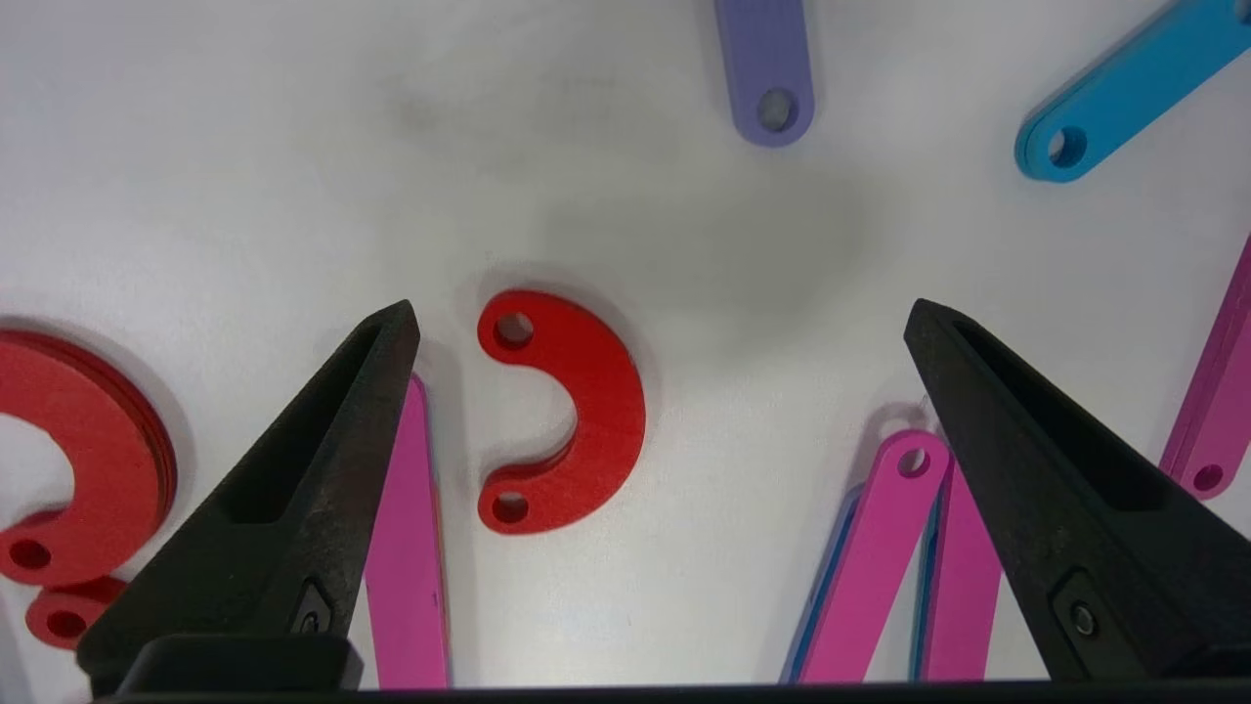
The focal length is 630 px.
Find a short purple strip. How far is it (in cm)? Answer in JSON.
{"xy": [764, 68], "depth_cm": 14.3}
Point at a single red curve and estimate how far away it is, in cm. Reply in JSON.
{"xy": [612, 410], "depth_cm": 16.8}
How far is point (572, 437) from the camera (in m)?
0.174
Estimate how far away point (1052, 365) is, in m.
0.181
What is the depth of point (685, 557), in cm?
19.1
